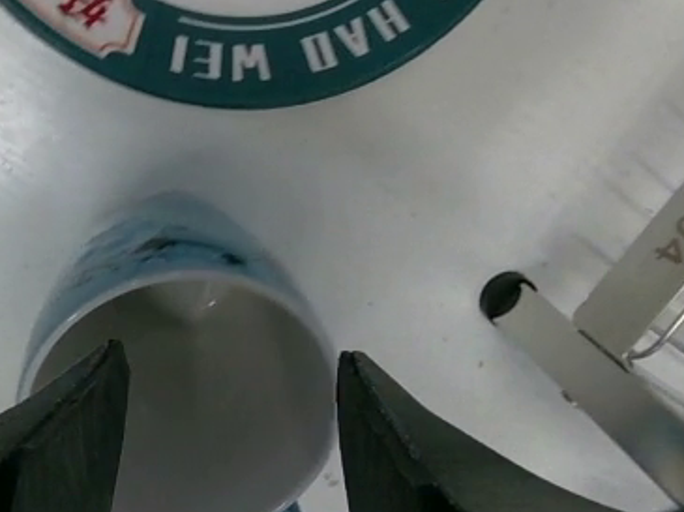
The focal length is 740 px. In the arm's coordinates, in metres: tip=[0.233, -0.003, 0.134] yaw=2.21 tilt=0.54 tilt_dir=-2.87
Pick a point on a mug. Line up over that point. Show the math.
Mug: pixel (231, 428)
Spot straight below the gripper: (178, 208)
Error right in the picture ≈ 0.009 m
Error up in the picture ≈ -0.054 m
Picture right, in the arm's axes = (cos(yaw), sin(yaw)) = (cos(2.21), sin(2.21)) = (-0.597, 0.803)
Picture up, in the arm's axes = (-sin(yaw), cos(yaw)) = (-0.803, -0.597)
Move = error right * picture right + error up * picture up = 0.009 * (-0.597, 0.803) + (-0.054) * (-0.803, -0.597) = (0.038, 0.039) m
New position = tip + move = (0.233, -0.003) + (0.038, 0.039) = (0.271, 0.036) m
Length of the move = sqrt(0.038^2 + 0.039^2) = 0.054 m
Lined up to begin with (within 0.02 m)? 0.054 >= 0.02, so no
